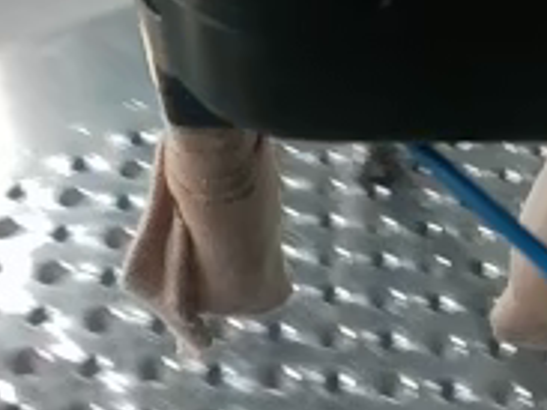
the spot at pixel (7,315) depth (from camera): 22.4 centimeters
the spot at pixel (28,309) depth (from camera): 22.5 centimeters
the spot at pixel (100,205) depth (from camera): 25.5 centimeters
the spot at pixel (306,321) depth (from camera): 22.9 centimeters
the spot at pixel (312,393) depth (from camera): 21.3 centimeters
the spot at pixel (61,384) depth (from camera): 21.0 centimeters
